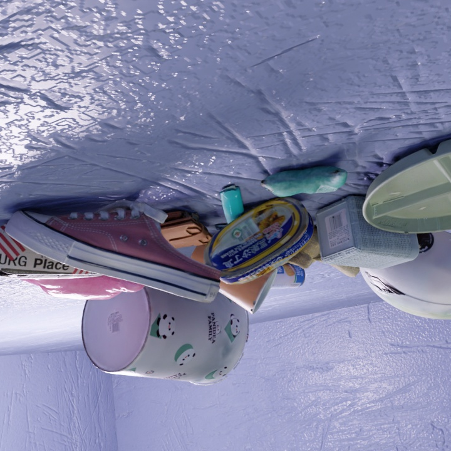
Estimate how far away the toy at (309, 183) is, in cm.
63.0
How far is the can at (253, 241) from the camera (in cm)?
73.9
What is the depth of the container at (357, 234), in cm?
80.0
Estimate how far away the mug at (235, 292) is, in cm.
87.6
